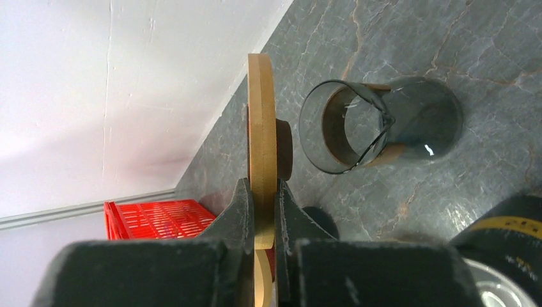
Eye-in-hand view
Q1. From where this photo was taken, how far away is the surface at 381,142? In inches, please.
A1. 7.6

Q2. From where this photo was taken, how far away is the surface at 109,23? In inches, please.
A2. 14.6

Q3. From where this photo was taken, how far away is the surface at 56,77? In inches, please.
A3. 16.5

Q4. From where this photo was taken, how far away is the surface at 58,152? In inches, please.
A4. 23.6

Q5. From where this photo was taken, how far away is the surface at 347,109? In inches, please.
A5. 10.1

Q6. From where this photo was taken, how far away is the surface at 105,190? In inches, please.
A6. 34.4

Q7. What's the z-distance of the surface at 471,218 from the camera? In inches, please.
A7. 9.9

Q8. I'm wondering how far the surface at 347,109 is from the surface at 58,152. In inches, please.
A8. 25.2

